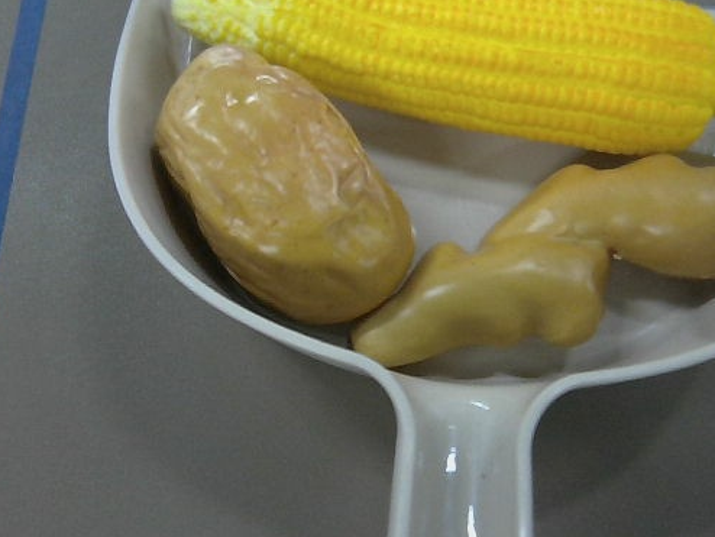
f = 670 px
Point to the ginger, then give the depth in centimetres.
x=569, y=275, 20.2 cm

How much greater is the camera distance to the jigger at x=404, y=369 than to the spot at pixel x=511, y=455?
No jigger in this image.

Find the corn and give the pixel.
x=481, y=52

Let me know whether the spot at pixel x=142, y=177 is farther from the camera than 9.8 cm. (yes/no)
Yes.

